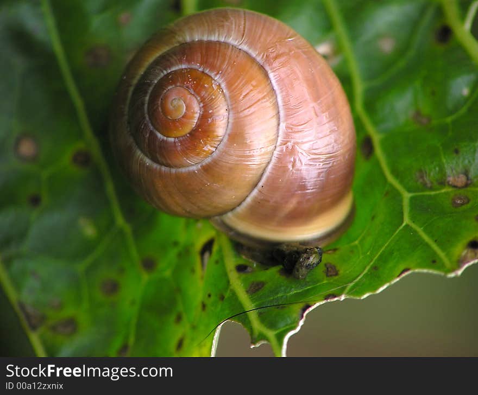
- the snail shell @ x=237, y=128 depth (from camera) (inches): 2
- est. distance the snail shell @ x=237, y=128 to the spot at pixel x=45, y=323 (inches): 1
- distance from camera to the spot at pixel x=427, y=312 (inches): 3
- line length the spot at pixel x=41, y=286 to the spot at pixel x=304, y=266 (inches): 1
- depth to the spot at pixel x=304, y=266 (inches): 2
